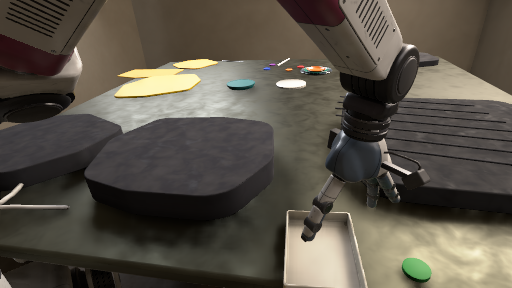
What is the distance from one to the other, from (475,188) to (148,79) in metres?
1.722

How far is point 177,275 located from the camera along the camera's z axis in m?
0.524

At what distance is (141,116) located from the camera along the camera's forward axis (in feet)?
4.083

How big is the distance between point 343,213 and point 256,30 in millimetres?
3385

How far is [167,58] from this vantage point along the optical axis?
398.0cm

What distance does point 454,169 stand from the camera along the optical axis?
0.664 m

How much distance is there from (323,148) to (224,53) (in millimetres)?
3209

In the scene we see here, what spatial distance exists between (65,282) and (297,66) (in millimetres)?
1633

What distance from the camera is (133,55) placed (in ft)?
11.137

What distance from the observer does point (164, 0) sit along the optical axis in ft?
11.908

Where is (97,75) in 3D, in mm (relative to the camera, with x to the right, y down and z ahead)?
(-1578, -682, 2845)

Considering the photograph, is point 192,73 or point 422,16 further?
point 422,16

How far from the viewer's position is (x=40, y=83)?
0.311 m

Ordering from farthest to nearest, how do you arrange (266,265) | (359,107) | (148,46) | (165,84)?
(148,46)
(165,84)
(266,265)
(359,107)

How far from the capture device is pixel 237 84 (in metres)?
1.536

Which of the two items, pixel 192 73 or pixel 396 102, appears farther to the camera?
pixel 192 73

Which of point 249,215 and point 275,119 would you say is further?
point 275,119

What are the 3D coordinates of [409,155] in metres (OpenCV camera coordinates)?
(0.393, 0.029, 0.731)

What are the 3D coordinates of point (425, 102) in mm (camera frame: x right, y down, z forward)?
(621, -152, 1047)

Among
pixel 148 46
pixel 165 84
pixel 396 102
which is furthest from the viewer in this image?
pixel 148 46

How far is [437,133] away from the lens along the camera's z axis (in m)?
0.822

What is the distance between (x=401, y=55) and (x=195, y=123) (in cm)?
73.7

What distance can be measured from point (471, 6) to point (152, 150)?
375.0 cm
